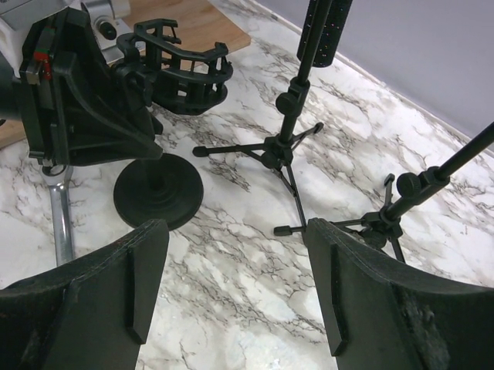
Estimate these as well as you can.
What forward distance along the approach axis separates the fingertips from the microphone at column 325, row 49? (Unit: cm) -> Looks like 21 cm.
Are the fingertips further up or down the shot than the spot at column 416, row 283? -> The fingertips are further up in the shot.
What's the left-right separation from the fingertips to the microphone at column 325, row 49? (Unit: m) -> About 0.08 m right, I think.
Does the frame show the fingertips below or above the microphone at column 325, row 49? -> In the frame, the fingertips are below the microphone at column 325, row 49.
